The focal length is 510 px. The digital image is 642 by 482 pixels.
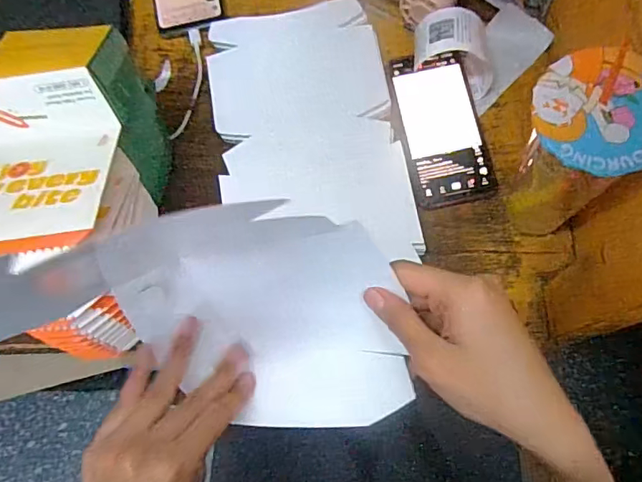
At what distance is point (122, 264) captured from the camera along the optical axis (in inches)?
12.07

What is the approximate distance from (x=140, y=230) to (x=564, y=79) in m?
0.286

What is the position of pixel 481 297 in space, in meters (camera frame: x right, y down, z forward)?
(0.085, 0.030, 0.264)

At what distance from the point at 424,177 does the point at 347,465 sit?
10.76 inches

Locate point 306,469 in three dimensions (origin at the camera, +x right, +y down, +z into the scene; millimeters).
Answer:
(-11, 175, 383)

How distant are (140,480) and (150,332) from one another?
3.41 inches

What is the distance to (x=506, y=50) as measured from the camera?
20.73 inches

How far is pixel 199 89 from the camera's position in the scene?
569mm

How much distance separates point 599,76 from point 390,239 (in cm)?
21.8

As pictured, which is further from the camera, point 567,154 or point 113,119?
point 113,119

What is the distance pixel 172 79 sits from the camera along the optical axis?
22.44 inches

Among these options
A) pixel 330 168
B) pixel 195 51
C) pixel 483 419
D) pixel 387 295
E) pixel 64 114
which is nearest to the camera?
pixel 483 419

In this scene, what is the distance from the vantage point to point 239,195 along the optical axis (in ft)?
1.647

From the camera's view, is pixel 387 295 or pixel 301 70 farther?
pixel 301 70

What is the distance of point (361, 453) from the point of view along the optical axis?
0.393m

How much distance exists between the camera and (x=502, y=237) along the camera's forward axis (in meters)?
0.480

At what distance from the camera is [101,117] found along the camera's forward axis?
42.1 centimetres

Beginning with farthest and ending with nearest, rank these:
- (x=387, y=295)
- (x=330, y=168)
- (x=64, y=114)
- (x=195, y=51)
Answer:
(x=195, y=51) > (x=330, y=168) > (x=64, y=114) > (x=387, y=295)

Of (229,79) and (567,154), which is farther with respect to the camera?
(229,79)

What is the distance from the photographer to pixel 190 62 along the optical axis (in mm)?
574

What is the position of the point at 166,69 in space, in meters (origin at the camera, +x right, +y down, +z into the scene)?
(-0.165, -0.184, 0.575)

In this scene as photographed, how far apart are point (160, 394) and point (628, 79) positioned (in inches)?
14.01

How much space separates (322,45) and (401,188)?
0.595ft
